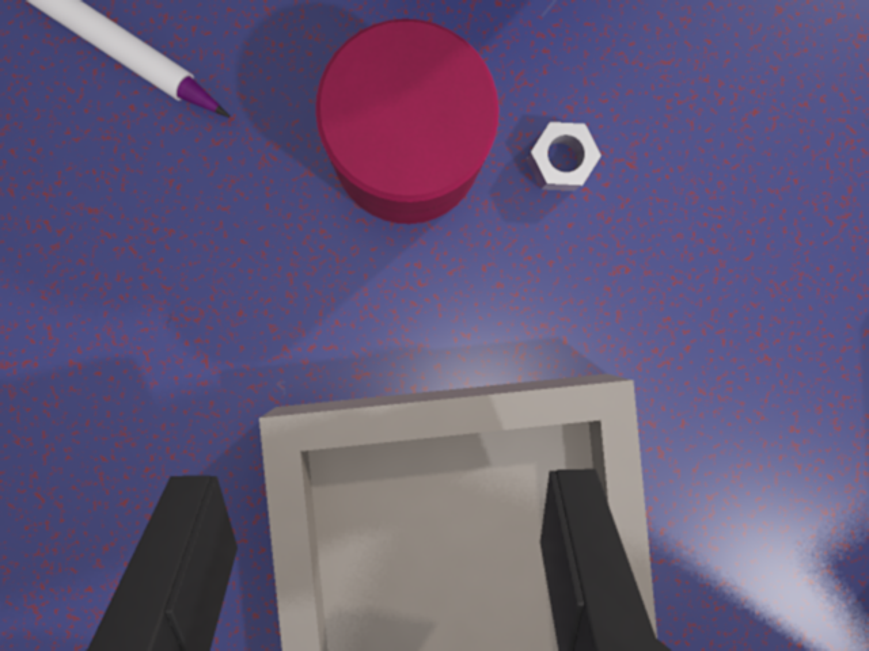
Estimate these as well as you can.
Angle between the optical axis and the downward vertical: 3°
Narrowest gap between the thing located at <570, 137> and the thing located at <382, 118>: 13 millimetres
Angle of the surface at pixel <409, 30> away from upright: 90°
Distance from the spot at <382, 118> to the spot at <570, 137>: 58 millimetres
